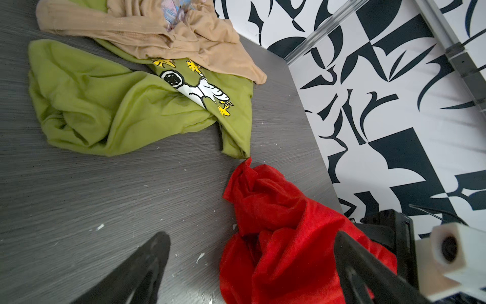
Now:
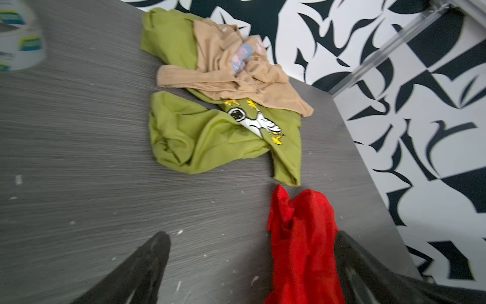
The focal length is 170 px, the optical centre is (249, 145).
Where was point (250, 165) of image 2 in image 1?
[195, 139]
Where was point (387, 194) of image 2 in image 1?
[328, 157]
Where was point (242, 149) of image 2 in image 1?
[180, 122]
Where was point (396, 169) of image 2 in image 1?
[337, 136]
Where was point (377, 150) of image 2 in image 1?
[323, 119]
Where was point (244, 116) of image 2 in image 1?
[182, 82]
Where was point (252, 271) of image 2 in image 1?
[199, 250]
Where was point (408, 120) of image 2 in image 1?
[350, 90]
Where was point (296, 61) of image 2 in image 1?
[250, 19]
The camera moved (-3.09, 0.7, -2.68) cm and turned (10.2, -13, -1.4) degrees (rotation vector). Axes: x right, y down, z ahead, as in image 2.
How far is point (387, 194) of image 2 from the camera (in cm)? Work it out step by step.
Same point in image 1: (328, 157)
Lens distortion: small
Corrected for the turn = (328, 157) rotated by (-10.2, 13, 1.4) degrees = (385, 195)
Shift in x = 385 - 387 = -2 px, too small to triangulate
Depth by eye ≈ 66.4 cm
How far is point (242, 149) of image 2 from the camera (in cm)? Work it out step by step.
Same point in image 1: (180, 122)
Lens distortion: small
Corrected for the turn = (180, 122) rotated by (-10.2, 13, 1.4) degrees = (222, 152)
Shift in x = 222 - 242 = -20 px
Pixels from centre = 222 - 249 = -27 px
Depth = (focal length * move right - pixels from centre * move ahead) / shift = (170 * (-3.09) - (-27) * (-2.68)) / (-20) = (-525.3 - 72.36) / (-20) = -597.66 / (-20) = 29.9 cm
